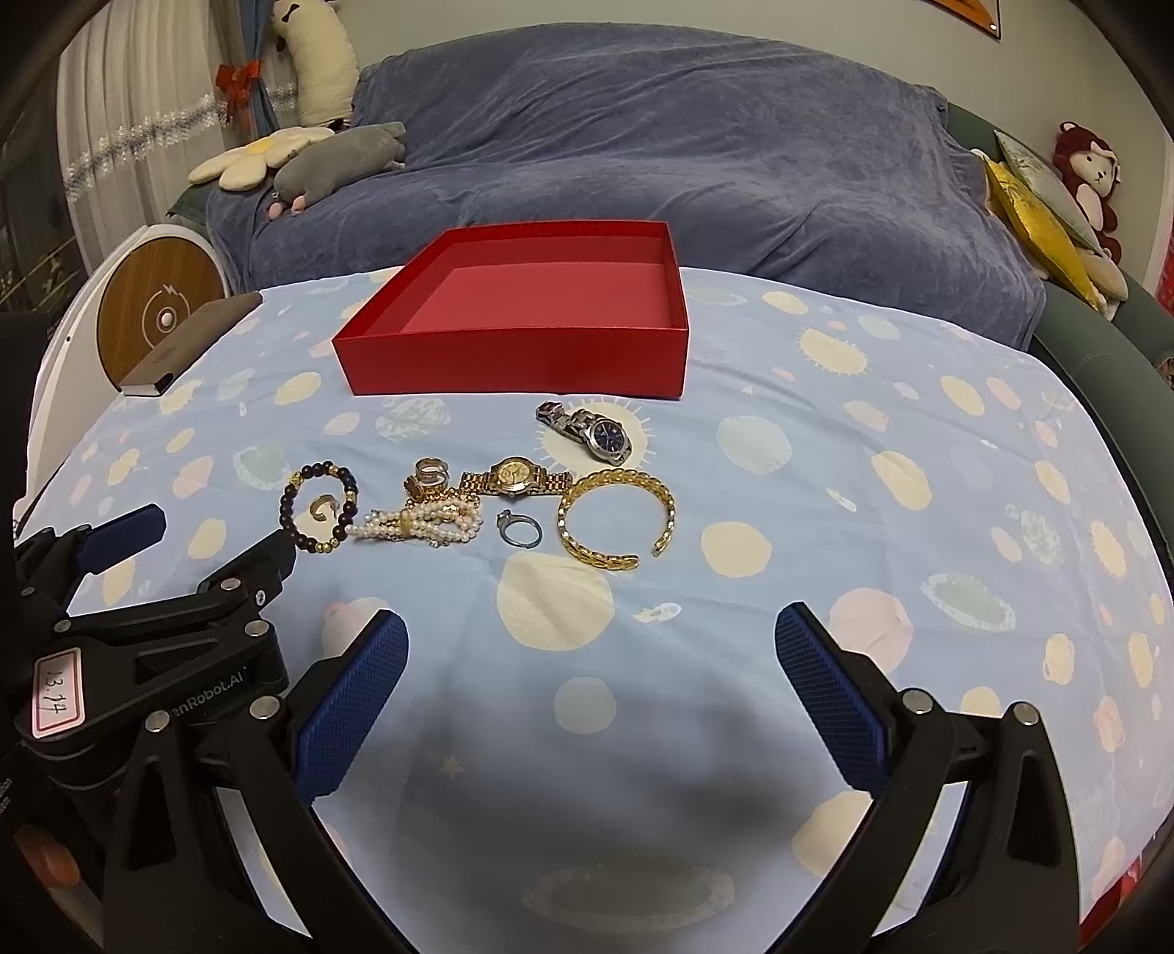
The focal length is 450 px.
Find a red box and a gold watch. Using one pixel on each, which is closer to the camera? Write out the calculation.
Red box: at (523, 306), depth ≈ 37.8 cm
Gold watch: at (515, 475), depth ≈ 23.0 cm
Comparison: 23.0 < 37.8
Closer: gold watch
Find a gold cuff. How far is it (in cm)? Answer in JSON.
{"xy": [601, 478], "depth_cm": 24.0}
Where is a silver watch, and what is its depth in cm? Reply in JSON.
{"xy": [605, 439], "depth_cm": 24.8}
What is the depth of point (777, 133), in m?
0.876
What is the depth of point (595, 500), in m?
0.231
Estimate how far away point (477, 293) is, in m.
0.406
